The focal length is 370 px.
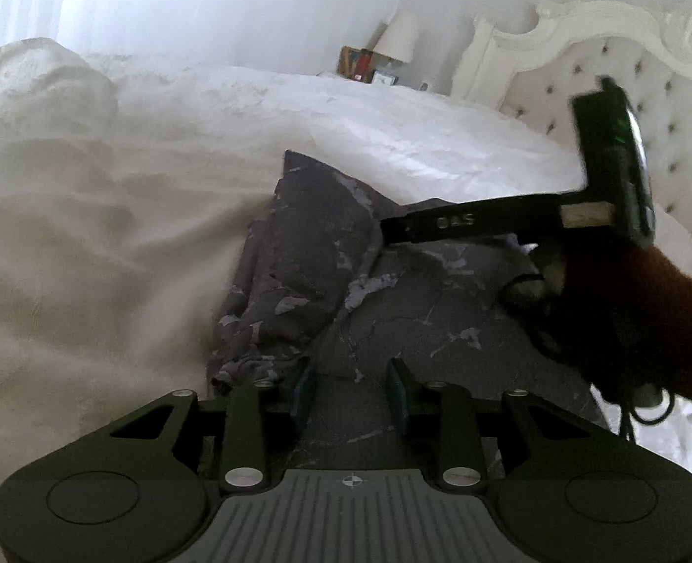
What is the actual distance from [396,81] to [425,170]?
1516mm

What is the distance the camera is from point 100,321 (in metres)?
0.134

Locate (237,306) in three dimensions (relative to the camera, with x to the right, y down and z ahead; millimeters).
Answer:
(-46, 10, 152)

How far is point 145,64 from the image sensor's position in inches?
15.57

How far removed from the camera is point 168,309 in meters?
0.156

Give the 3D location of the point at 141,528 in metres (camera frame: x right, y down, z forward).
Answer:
(-0.033, 0.040, 0.043)

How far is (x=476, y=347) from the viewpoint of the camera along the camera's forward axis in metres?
0.155

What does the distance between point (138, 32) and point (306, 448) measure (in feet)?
4.501

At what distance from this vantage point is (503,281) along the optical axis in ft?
0.601

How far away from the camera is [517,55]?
4.137ft

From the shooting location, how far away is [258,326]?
0.446ft

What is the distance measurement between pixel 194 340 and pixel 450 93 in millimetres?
1756

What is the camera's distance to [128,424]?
0.242 ft

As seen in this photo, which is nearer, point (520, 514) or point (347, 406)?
point (520, 514)

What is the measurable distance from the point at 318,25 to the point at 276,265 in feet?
5.547

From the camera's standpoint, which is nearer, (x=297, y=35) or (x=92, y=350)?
(x=92, y=350)

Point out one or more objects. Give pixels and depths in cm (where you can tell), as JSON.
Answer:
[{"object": "dark marbled garment", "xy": [405, 309], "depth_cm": 16.3}, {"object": "lamp", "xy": [397, 38], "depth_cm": 150.5}, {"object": "white bed", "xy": [108, 230]}]
